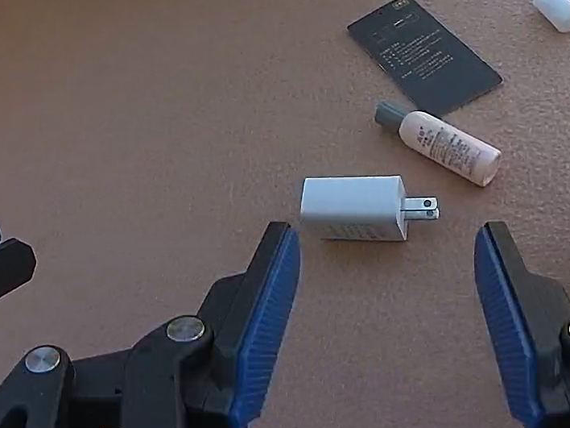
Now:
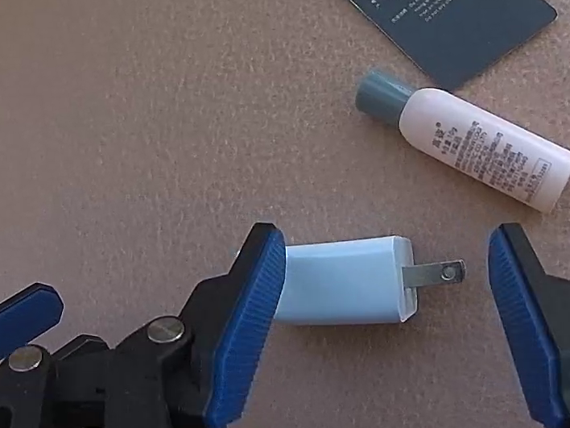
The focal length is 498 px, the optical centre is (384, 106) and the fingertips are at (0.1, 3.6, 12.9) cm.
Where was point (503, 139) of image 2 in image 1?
[457, 137]
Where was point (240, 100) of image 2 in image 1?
[297, 113]
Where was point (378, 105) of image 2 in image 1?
[388, 120]
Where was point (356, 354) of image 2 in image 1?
[355, 266]
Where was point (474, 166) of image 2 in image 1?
[439, 153]
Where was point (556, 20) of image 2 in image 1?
[502, 84]
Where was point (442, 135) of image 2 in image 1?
[423, 134]
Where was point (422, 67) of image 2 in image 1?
[417, 104]
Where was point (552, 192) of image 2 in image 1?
[483, 168]
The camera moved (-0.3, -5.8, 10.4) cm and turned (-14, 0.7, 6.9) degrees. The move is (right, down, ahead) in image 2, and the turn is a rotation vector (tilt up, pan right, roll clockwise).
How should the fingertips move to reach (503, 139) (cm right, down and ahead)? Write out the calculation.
Same point in image 1: (457, 137)
Lens distortion: small
Corrected for the turn = (457, 137) rotated by (14, -0.7, -6.9) degrees = (448, 6)
Parallax in y = 6 − 139 = -133 px
Pixels from centre = 6 − 106 = -100 px
Depth = (focal length × move down − pixels from centre × move ahead) / parallax = (498 × (-5.8) − (-100) × 10.4) / (-133) = (-2888.4 − (-1040)) / (-133) = -1848.4 / (-133) = 13.9 cm
Right of the camera = (x − centre x) × depth / focal length = (503 − 384) × 13.9 / 498 = 3.3 cm
Down from the camera = (y − centre y) × depth / focal length = (139 − 106) × 13.9 / 498 = 0.9 cm
From the fingertips = (right, down, depth) − fingertips = (3.3, 0.9, 13.9) − (0.1, 3.6, 12.9) = (3.2, -2.7, 1.0) cm
Would the fingertips close on that exact spot? no
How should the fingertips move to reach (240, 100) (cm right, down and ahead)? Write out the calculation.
Same point in image 1: (297, 113)
Lens distortion: small
Corrected for the turn = (297, 113) rotated by (14, -0.7, -6.9) degrees = (283, 1)
Parallax in y = 1 − 100 = -99 px
Pixels from centre = 1 − 106 = -105 px
Depth = (focal length × move down − pixels from centre × move ahead) / parallax = (498 × (-5.8) − (-105) × 10.4) / (-99) = (-2888.4 − (-1092)) / (-99) = -1796.4 / (-99) = 18.1 cm
Right of the camera = (x − centre x) × depth / focal length = (240 − 384) × 18.1 / 498 = -5.2 cm
Down from the camera = (y − centre y) × depth / focal length = (100 − 106) × 18.1 / 498 = -0.2 cm
From the fingertips = (right, down, depth) − fingertips = (-5.2, -0.2, 18.1) − (0.1, 3.6, 12.9) = (-5.3, -3.8, 5.2) cm
Would the fingertips close on that exact spot? no
